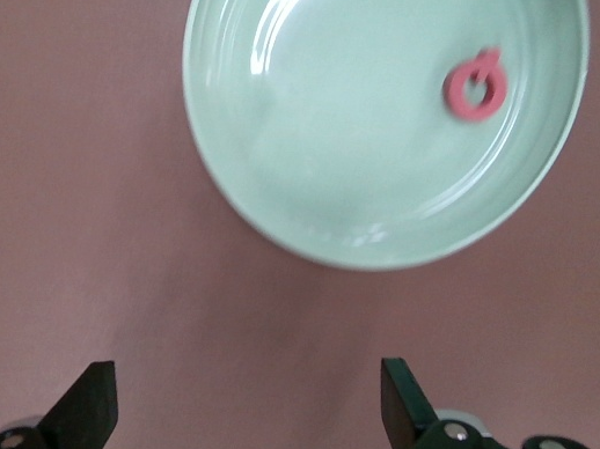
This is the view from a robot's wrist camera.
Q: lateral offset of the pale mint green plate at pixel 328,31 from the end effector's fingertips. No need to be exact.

Right 4cm

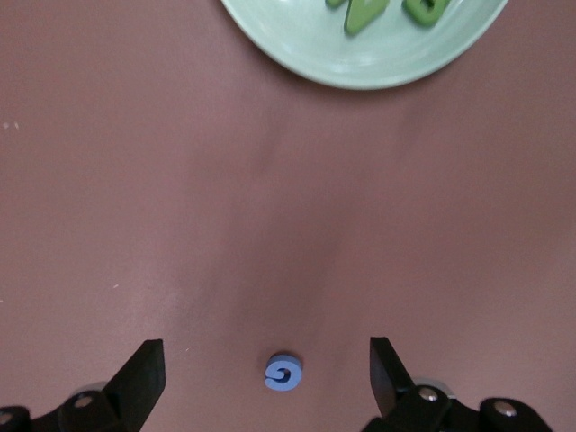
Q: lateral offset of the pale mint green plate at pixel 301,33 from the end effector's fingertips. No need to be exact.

Right 2cm

